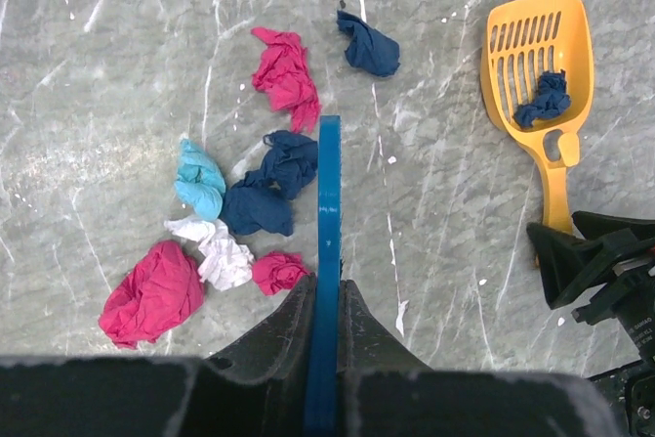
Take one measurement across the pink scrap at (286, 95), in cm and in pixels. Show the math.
Physical size ≈ 7.4 cm
Opposite edges: (270, 30), (296, 132)
Size in pixels = √((296 - 270)² + (132 - 30)²) = 105 px
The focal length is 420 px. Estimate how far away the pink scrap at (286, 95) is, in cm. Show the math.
Distance from the camera = focal length · physical size / size in pixels = 420 · 7.4 / 105 = 29.6 cm
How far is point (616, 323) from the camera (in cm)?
44.6
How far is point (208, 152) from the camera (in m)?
0.302
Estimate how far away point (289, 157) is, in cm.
29.8
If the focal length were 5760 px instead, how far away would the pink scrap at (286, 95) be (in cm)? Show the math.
Distance from the camera = focal length · physical size / size in pixels = 5760 · 7.4 / 105 = 405.9 cm
